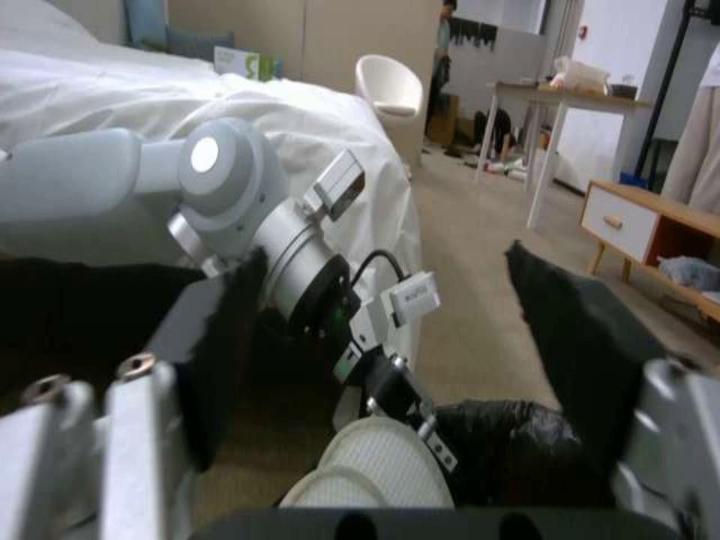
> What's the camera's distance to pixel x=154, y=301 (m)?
0.698 meters
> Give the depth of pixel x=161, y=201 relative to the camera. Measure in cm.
32.4 centimeters
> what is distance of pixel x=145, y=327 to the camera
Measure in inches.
29.0 inches
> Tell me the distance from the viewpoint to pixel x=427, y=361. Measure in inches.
46.7 inches
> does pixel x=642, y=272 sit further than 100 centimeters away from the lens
yes
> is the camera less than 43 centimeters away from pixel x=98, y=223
yes
